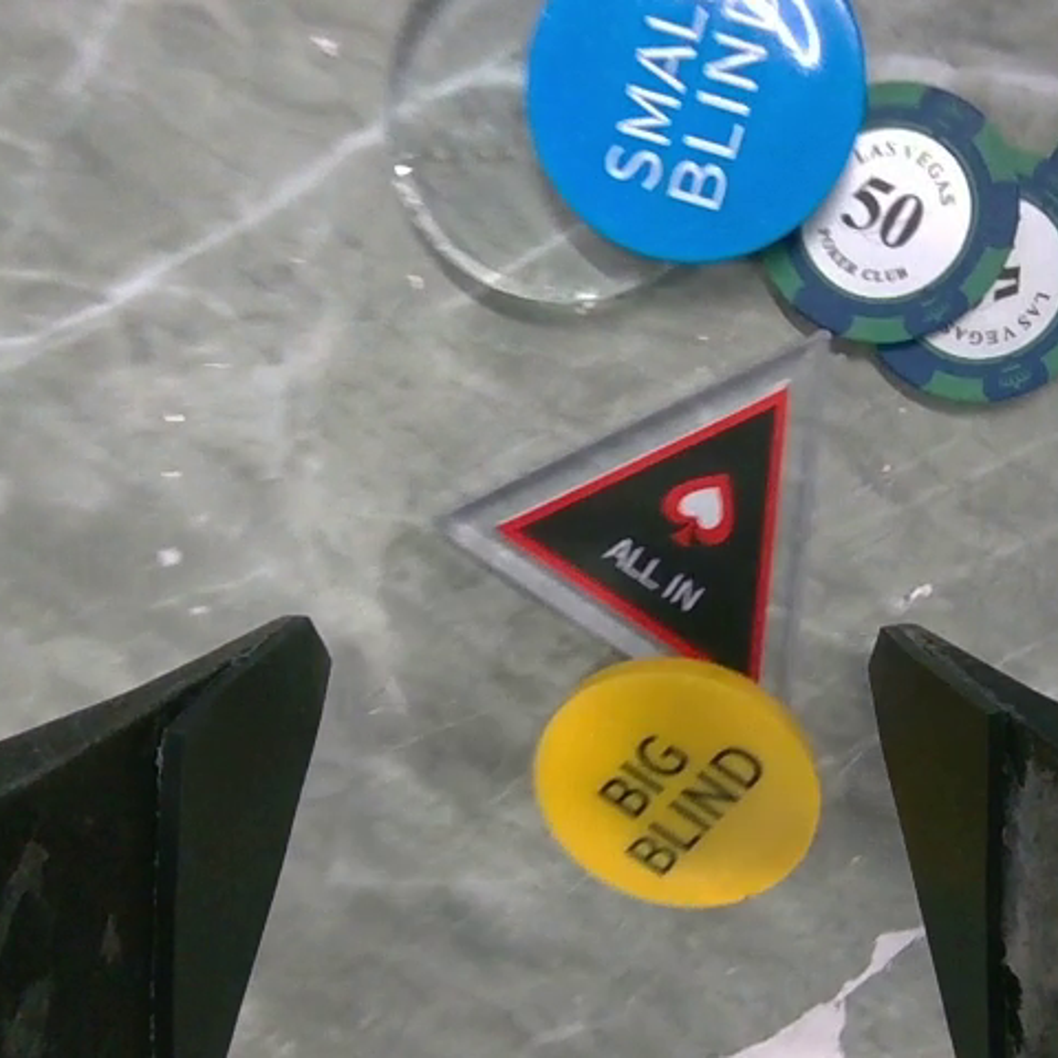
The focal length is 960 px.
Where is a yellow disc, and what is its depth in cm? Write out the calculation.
Position in the image: (675, 770)
Edge pixels: (553, 719), (807, 846)
Apparent size = √((807 - 553)² + (846 - 719)²) = 284 px
True size ≈ 4.9 cm
Distance = focal length × true size / apparent size = 960 × 4.9 / 284 = 16.6 cm
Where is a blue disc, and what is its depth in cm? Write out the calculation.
Position in the image: (695, 98)
Edge pixels: (532, 132), (856, 132)
Apparent size = 856 - 532 = 324 px
True size ≈ 4.8 cm
Distance = focal length × true size / apparent size = 960 × 4.8 / 324 = 14.2 cm
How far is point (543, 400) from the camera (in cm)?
16.5
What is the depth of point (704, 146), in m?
0.141
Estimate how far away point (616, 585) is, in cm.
16.1
